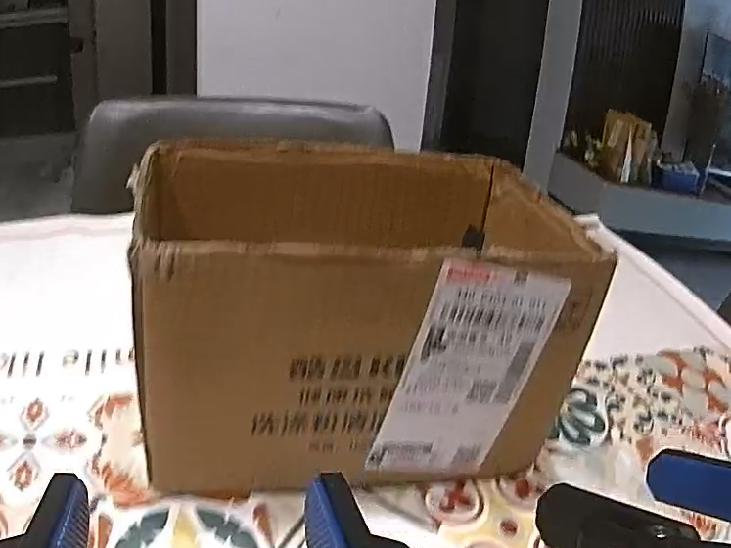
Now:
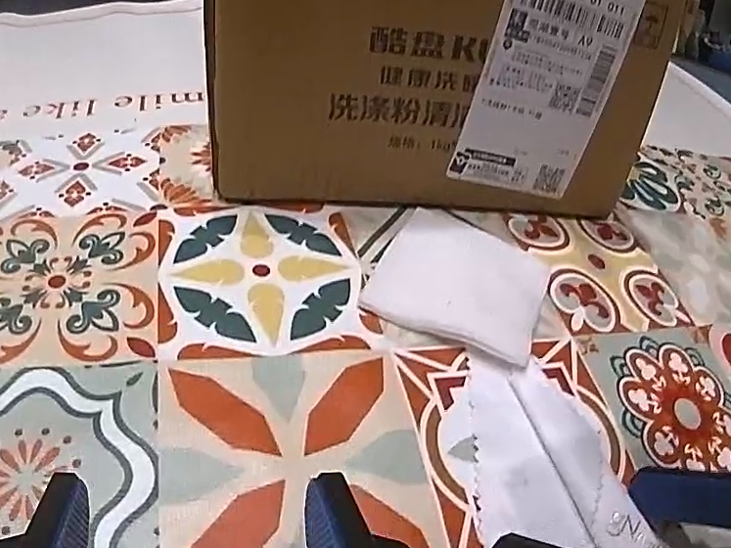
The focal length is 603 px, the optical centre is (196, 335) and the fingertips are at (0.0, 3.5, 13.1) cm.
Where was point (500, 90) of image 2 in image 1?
[417, 395]
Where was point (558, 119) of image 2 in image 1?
[474, 410]
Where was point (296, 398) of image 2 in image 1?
out of view
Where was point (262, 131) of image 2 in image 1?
[190, 444]
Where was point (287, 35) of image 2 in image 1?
[210, 368]
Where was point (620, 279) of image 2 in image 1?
[530, 543]
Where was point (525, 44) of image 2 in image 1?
[442, 353]
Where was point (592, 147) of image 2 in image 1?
[509, 423]
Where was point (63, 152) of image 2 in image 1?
[13, 421]
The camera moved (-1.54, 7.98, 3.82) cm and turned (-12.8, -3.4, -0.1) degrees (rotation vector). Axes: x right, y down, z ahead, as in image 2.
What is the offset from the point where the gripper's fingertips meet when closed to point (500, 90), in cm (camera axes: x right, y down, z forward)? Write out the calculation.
Same point in image 1: (417, 395)
Lens distortion: too large to triangulate
Estimated depth ≈ 23.4 cm
Right of the camera ≈ 13.9 cm
Down from the camera ≈ -11.2 cm
Offset = (right, down, depth) - fingertips = (13.9, -11.2, 23.4) - (0.0, 3.5, 13.1) = (13.9, -14.7, 10.3) cm
Between the fingers? no
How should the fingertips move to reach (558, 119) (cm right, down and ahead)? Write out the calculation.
Same point in image 1: (474, 410)
Lens distortion: too large to triangulate
Estimated depth ≈ 24.1 cm
Right of the camera ≈ 17.6 cm
Down from the camera ≈ -10.5 cm
Offset = (right, down, depth) - fingertips = (17.6, -10.5, 24.1) - (0.0, 3.5, 13.1) = (17.6, -14.0, 11.0) cm
Between the fingers? no
